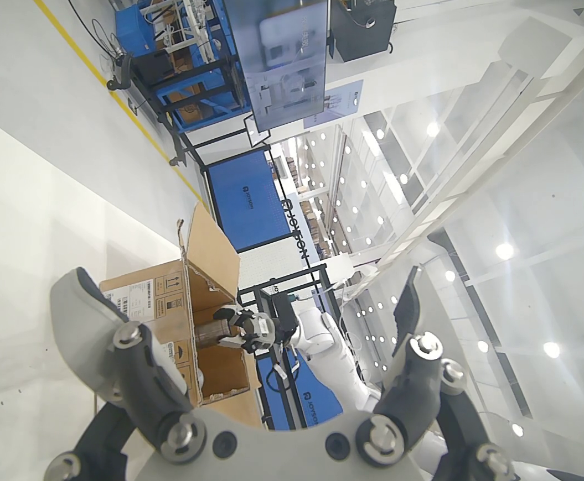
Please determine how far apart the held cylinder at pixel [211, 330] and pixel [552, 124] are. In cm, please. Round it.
approx. 702 centimetres
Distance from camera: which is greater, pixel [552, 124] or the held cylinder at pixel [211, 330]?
pixel [552, 124]
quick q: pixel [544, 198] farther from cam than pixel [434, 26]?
yes
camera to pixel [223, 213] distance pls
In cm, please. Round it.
approx. 392 centimetres
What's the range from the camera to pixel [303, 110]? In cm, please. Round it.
approx. 317 centimetres
